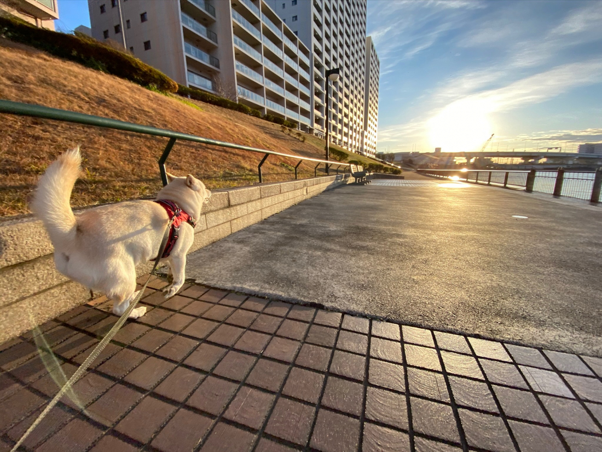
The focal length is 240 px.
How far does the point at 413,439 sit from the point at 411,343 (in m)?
0.60

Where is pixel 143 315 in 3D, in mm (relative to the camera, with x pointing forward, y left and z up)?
(1931, 1247, -704)

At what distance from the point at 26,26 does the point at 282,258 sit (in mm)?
17286

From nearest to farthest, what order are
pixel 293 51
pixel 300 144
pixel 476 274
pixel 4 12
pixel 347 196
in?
pixel 476 274 → pixel 347 196 → pixel 4 12 → pixel 300 144 → pixel 293 51

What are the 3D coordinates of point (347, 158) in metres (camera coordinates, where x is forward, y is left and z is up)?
(30.02, -5.74, 8.26)

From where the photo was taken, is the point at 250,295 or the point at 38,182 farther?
the point at 250,295

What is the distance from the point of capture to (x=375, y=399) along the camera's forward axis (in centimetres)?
127

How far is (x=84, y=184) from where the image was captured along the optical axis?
3309 millimetres

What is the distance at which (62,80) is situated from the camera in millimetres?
6867

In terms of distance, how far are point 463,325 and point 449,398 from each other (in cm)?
68

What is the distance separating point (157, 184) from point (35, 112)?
2.46 m

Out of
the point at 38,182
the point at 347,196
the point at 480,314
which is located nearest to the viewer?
the point at 38,182

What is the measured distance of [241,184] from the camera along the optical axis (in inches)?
205

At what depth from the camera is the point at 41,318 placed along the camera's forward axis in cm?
180

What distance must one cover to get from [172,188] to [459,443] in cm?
256

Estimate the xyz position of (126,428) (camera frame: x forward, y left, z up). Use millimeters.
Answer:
(1152, 824, -952)

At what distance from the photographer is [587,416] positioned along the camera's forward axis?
1.17 meters

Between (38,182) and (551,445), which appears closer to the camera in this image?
(551,445)

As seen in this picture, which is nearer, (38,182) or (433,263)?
(38,182)

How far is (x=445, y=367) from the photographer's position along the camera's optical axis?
145cm

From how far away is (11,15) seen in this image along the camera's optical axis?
13.9m

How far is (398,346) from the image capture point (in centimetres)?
161

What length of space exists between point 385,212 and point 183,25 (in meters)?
31.5
